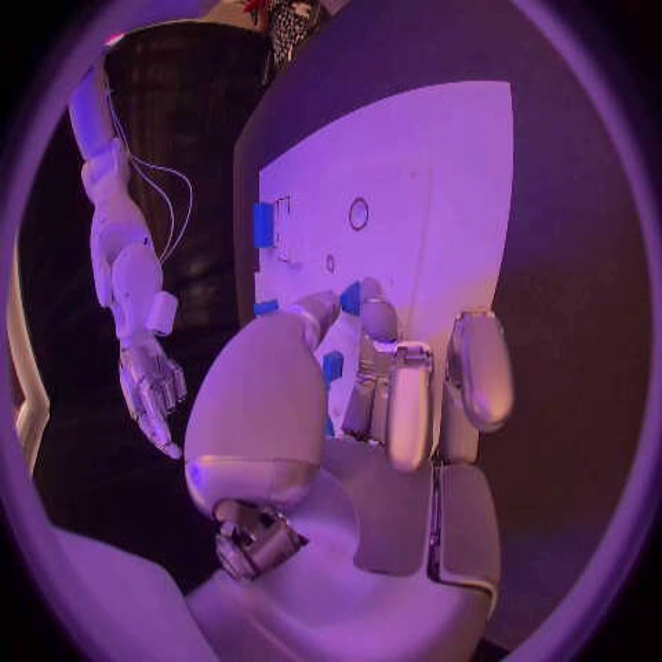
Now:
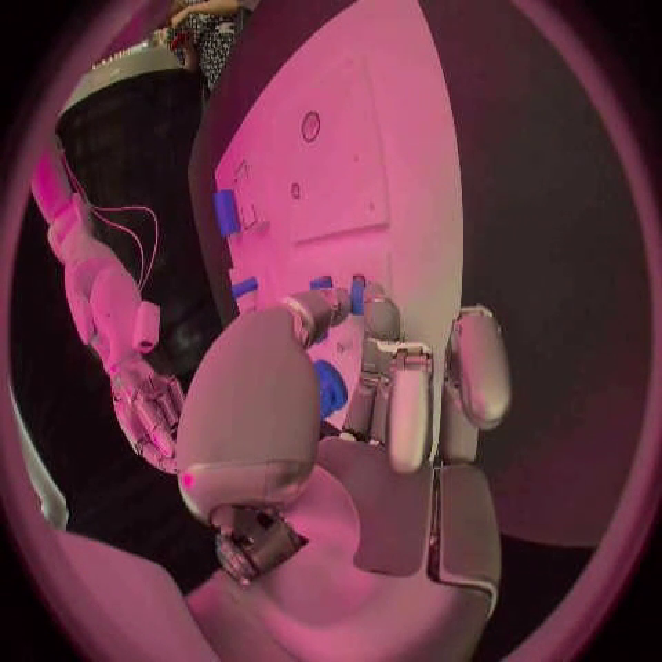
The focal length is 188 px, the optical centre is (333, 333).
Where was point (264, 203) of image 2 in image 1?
[299, 246]
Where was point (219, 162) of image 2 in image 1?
[266, 166]
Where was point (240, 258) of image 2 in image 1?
[268, 272]
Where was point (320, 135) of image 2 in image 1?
[365, 225]
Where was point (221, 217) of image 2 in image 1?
[257, 230]
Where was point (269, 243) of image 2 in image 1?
[297, 282]
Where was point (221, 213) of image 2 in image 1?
[257, 226]
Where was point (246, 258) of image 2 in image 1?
[273, 276]
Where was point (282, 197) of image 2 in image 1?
[317, 254]
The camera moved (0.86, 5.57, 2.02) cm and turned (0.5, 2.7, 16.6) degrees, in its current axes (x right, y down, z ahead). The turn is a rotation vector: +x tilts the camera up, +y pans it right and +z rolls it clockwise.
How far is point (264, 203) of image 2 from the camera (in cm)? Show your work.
In image 1: (299, 246)
Lens distortion: too large to triangulate
Depth by eye ≈ 18.7 cm
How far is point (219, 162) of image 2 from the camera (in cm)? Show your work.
In image 1: (266, 166)
Lens distortion: too large to triangulate
Depth by eye ≈ 24.2 cm
